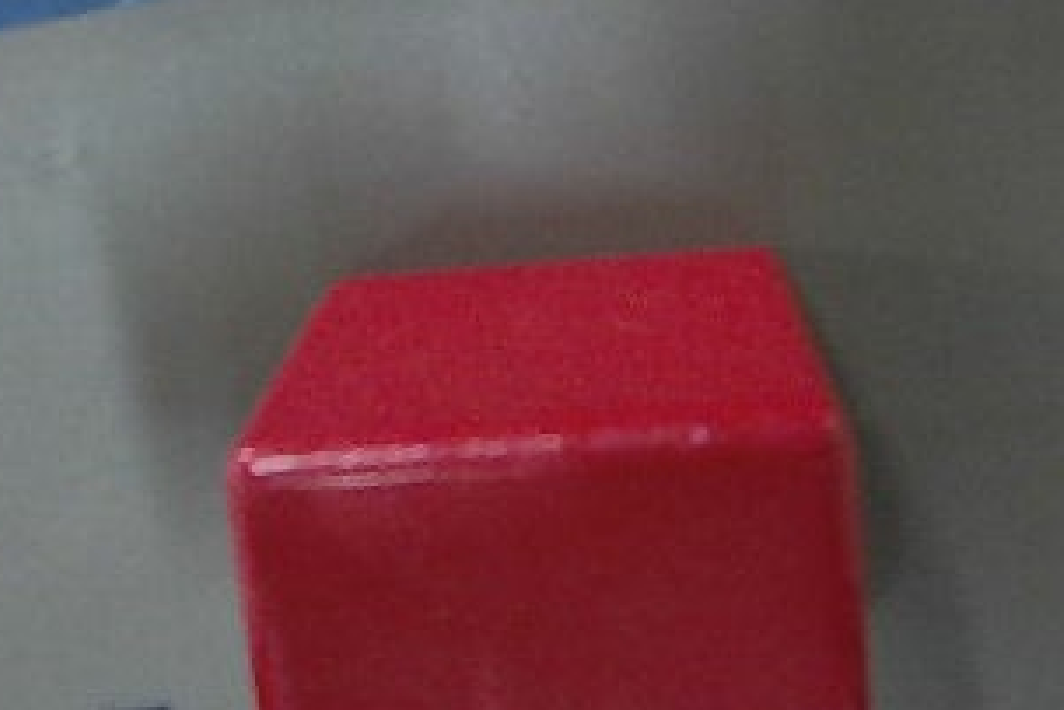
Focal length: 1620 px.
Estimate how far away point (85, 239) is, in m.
0.18
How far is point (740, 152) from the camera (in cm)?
17.0
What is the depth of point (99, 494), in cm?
18.2
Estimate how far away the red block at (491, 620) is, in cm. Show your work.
True span ≈ 4.8 cm
Endpoints: (253, 633), (858, 602)
Apparent span = √((858 − 253)² + (633 − 602)²) = 606 px
Depth = focal length × true span ÷ apparent span = 1620 × 4.8 ÷ 606 = 12.8 cm
